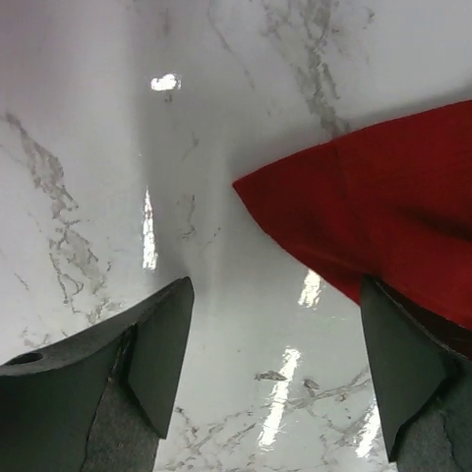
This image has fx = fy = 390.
Give me the range from the camera to the red cloth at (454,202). [mm] Number only.

136

Would lining up on the red cloth mean heading right? (yes/no)

Yes

